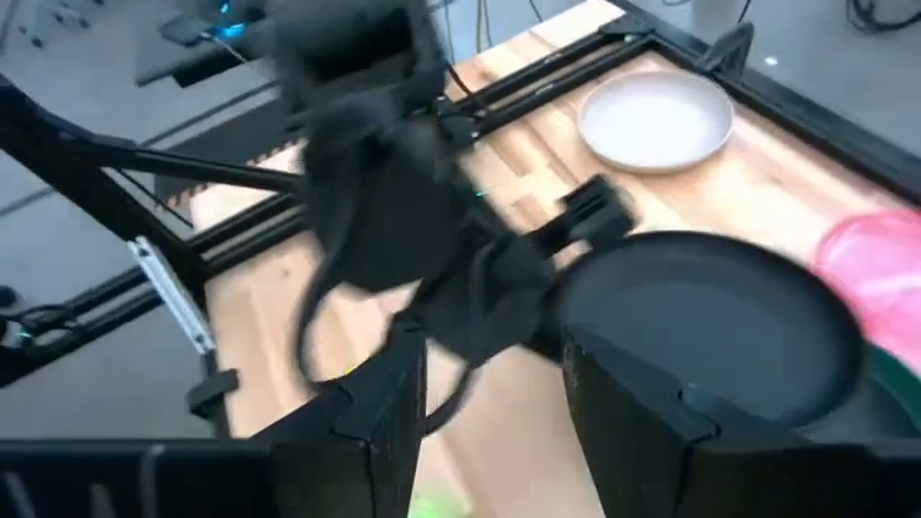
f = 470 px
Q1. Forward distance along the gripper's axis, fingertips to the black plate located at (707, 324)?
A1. Around 0.193 m.

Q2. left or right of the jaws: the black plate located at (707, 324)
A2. Right.

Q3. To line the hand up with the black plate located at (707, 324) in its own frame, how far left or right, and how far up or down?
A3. Right: 0.162 m, down: 0.100 m.

